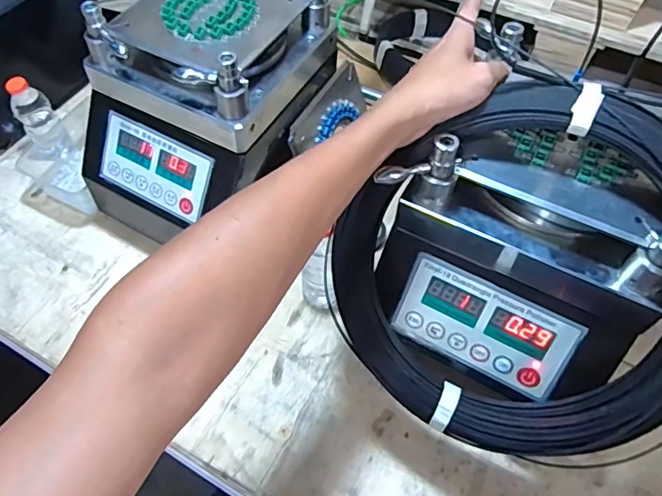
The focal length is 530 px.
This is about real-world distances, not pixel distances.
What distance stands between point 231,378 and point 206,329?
0.370m

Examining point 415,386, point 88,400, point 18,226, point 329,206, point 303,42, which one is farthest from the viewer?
point 18,226

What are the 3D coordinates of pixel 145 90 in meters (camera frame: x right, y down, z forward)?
(-0.205, -0.174, 0.554)

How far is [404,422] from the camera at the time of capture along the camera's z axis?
606 mm

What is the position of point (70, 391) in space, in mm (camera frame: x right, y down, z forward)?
(-117, 64, 231)

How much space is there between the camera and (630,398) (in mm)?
445

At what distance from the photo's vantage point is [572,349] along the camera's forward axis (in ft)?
1.574

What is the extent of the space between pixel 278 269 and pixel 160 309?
78mm

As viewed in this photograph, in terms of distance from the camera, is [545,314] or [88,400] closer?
[88,400]

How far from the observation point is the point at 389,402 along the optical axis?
2.016ft

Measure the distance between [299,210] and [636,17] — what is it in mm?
798

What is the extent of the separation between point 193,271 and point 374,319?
0.860 feet

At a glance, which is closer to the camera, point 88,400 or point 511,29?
point 88,400

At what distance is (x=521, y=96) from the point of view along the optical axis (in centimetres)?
42.2

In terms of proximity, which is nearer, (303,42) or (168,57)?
(168,57)

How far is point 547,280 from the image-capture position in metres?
0.552

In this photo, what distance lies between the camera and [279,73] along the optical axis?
572 mm

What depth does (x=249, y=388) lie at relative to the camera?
2.019ft

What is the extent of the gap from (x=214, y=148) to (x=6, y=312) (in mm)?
356

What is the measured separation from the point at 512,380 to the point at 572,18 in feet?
2.149

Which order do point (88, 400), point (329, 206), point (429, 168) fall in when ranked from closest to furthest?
point (88, 400) → point (329, 206) → point (429, 168)

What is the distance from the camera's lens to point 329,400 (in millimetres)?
614

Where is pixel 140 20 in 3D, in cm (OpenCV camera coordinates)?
(-21.5, -25.6, 56.0)
